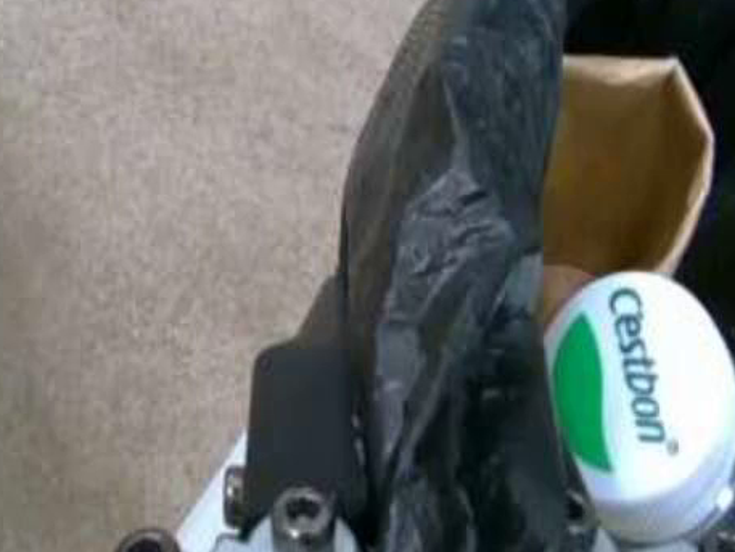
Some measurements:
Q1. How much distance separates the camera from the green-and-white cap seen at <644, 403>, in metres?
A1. 0.112 metres

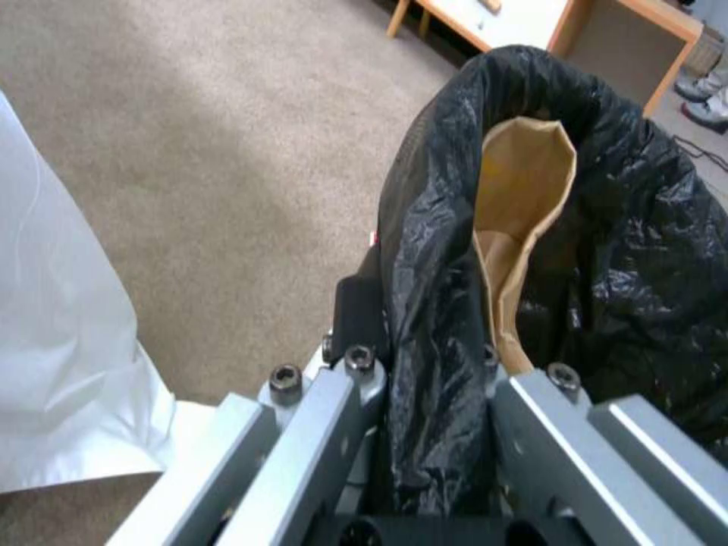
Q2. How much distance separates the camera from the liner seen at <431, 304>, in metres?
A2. 0.089 metres

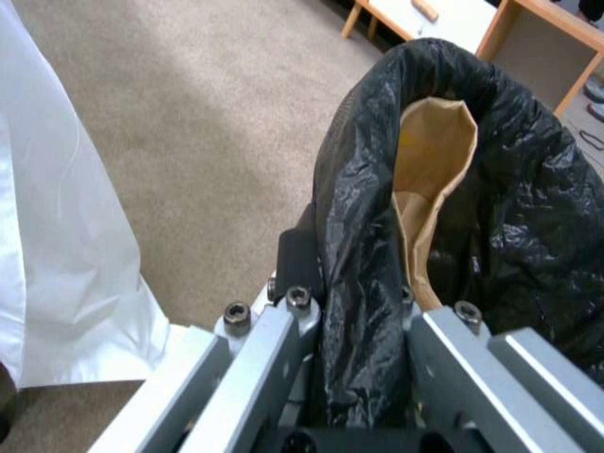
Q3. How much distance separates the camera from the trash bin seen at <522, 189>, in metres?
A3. 0.195 metres

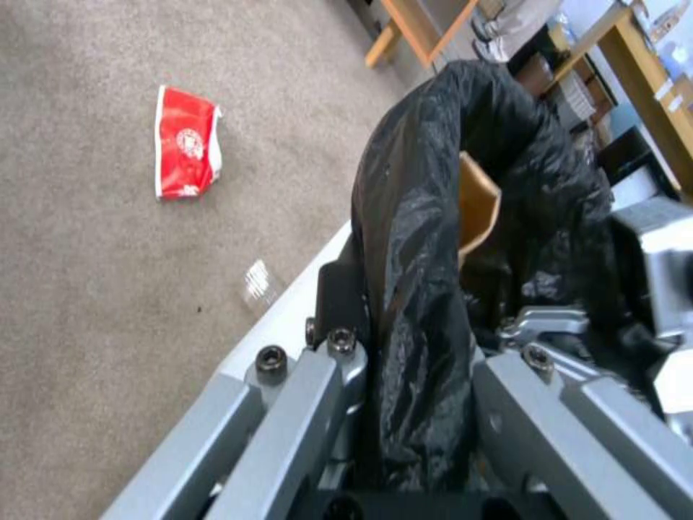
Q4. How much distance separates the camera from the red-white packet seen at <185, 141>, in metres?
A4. 0.556 metres

